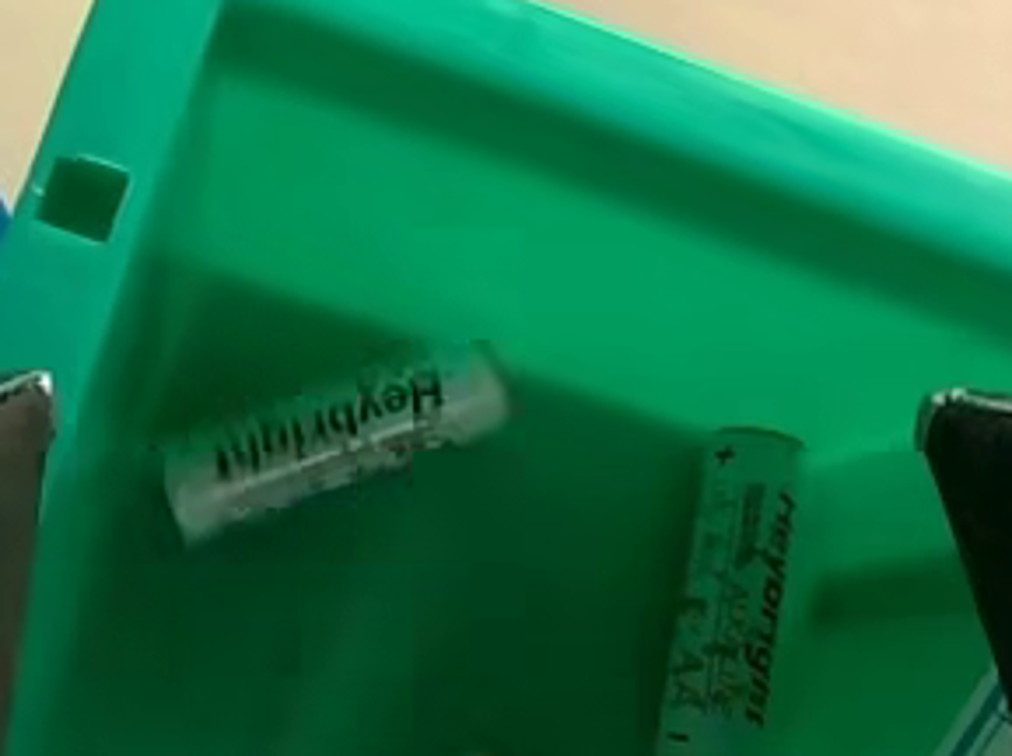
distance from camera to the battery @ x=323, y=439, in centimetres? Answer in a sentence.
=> Relative to the camera, the battery @ x=323, y=439 sits at a depth of 18.9 centimetres.
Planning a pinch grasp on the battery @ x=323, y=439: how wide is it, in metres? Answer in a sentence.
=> To grasp the battery @ x=323, y=439, the gripper must open about 0.014 metres.
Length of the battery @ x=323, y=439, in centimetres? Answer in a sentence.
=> The true length of the battery @ x=323, y=439, not its pixel size, is 4.9 centimetres.
